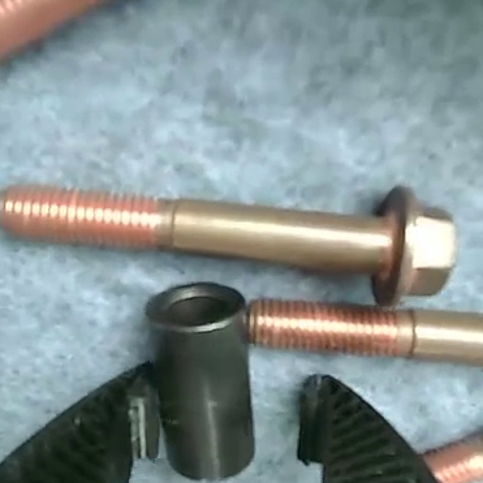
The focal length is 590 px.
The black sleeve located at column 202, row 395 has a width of 0.6 inches.
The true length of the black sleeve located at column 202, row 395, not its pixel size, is 1.4 inches.
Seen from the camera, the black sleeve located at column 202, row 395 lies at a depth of 3.9 inches.
